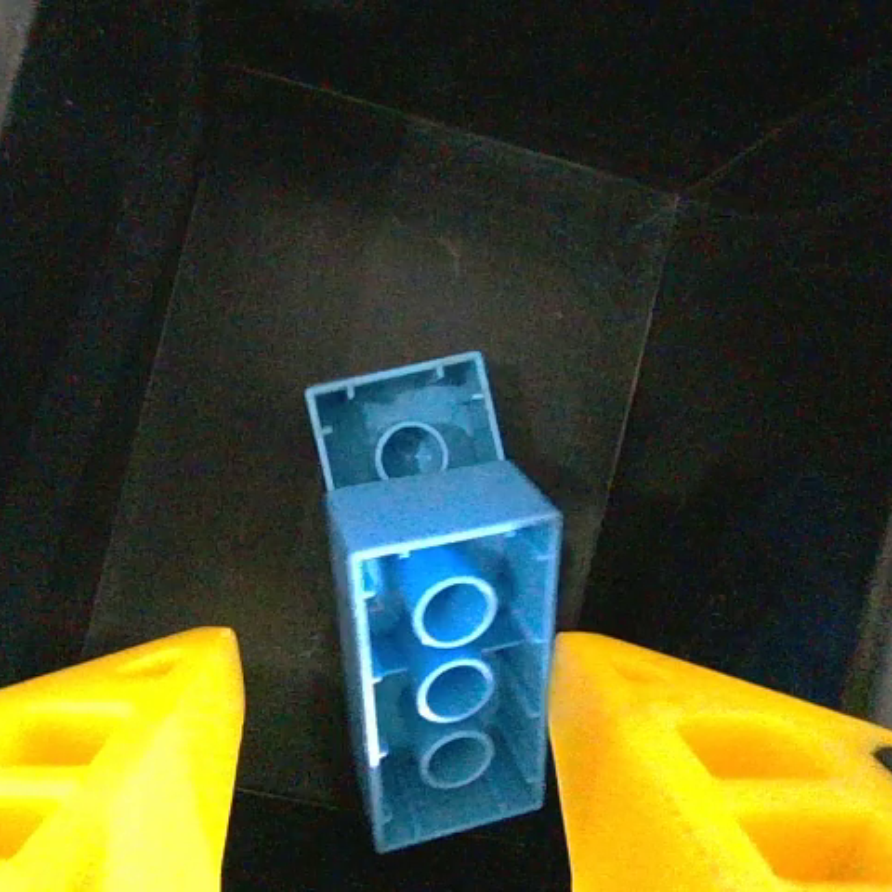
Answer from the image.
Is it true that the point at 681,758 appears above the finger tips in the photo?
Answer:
no
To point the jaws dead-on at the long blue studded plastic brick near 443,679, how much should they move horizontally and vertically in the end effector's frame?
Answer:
right by 0.3 inches, down by 0.8 inches
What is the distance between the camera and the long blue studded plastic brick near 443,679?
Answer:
4.8 inches
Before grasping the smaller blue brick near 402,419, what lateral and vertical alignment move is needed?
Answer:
right by 0.0 inches, up by 0.5 inches
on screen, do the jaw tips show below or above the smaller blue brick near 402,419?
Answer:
below
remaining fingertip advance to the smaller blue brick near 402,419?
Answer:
1.9 inches
